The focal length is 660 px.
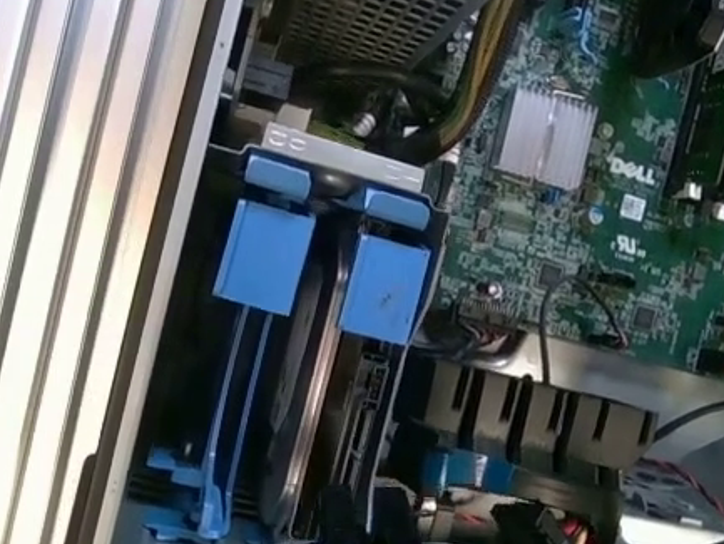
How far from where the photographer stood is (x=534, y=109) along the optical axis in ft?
1.079

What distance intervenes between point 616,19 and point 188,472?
30.3 centimetres

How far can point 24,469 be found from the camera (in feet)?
0.990

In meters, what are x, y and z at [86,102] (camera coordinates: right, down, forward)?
(-0.131, -0.080, 0.306)

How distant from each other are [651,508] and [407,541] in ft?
0.708

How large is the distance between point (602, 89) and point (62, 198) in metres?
0.273

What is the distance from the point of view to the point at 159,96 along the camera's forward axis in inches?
12.34

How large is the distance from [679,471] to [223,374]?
0.255m

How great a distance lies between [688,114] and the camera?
0.356m

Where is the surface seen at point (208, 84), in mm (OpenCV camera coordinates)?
(-36, -44, 154)

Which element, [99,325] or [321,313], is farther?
[99,325]

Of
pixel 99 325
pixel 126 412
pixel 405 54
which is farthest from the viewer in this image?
pixel 99 325

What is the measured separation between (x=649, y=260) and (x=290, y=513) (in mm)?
253

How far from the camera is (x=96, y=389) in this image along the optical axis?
0.308 metres

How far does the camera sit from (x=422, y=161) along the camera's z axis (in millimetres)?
256

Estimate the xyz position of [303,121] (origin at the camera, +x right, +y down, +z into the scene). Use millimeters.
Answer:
(-20, -52, 228)

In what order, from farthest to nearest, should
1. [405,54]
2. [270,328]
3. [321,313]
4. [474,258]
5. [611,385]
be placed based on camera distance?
[611,385] → [474,258] → [405,54] → [270,328] → [321,313]

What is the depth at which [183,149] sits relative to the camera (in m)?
0.153

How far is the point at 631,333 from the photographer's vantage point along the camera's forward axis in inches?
13.92

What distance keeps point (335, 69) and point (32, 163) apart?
0.530 ft

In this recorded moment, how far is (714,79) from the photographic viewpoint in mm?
347

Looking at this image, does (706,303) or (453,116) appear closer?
(453,116)
